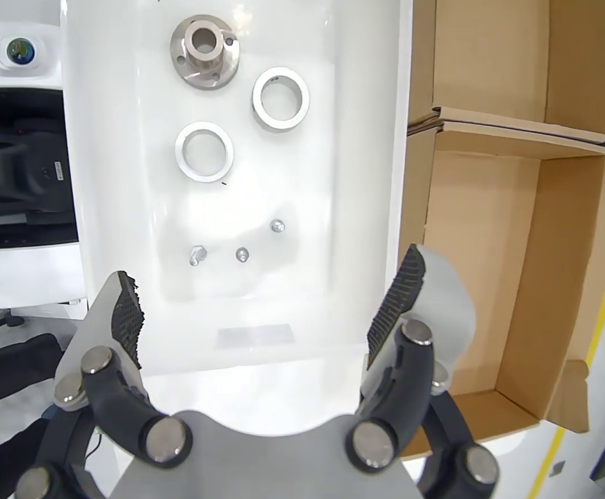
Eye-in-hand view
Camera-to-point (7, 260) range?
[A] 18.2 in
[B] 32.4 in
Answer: A
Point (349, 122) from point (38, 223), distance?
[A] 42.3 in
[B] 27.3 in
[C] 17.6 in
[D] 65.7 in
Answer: B
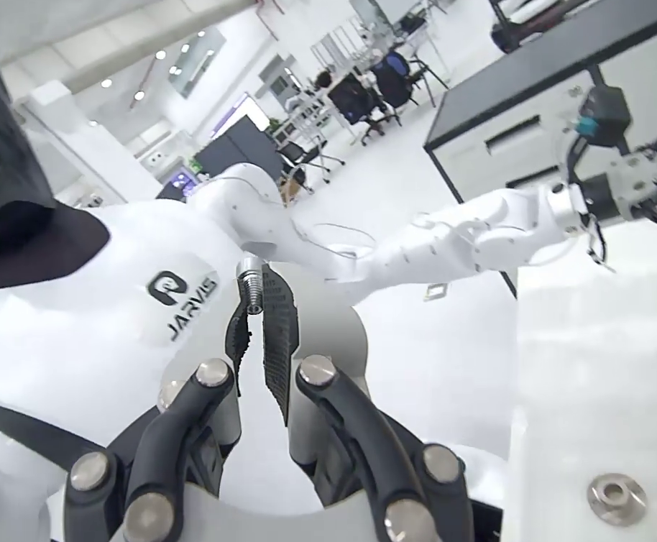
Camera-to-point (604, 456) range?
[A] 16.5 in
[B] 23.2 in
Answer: A
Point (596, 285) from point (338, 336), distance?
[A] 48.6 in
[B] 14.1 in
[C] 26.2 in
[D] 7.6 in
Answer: C
